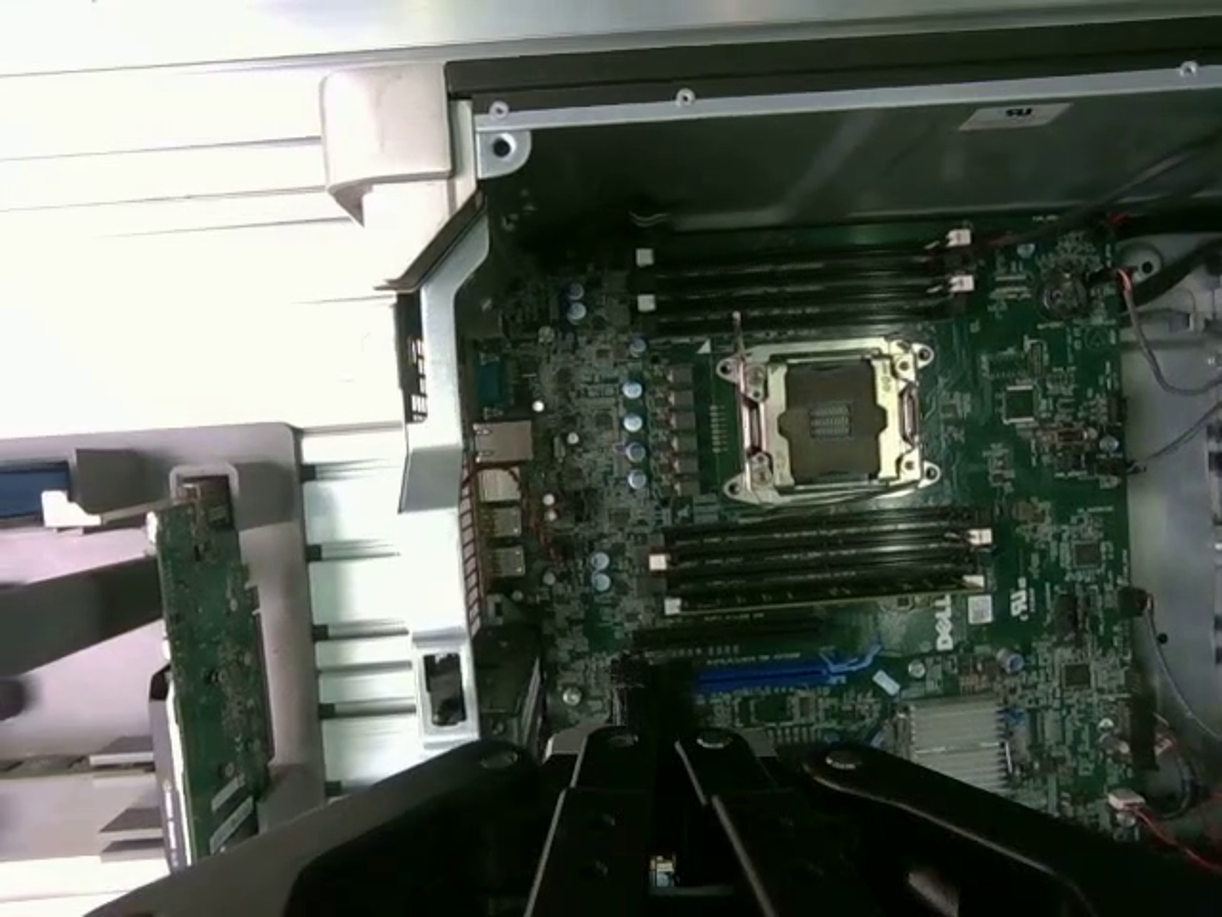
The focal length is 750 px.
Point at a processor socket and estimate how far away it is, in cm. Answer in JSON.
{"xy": [829, 411], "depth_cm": 35.0}
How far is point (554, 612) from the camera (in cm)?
35.4
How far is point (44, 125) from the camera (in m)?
0.360
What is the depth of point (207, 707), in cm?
30.4
